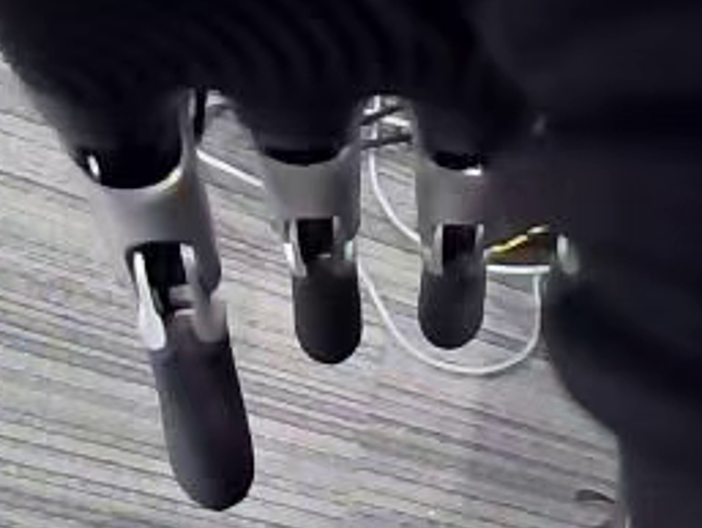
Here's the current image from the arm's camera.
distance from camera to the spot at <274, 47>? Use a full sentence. The range from the camera to the spot at <274, 47> is 93 mm.
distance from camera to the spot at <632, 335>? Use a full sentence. Relative to the camera, the spot at <632, 335> sits at a depth of 67 mm.
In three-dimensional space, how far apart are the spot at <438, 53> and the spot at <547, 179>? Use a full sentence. Measured in 3D, the distance from the spot at <438, 53> to the spot at <547, 179> is 24 mm.
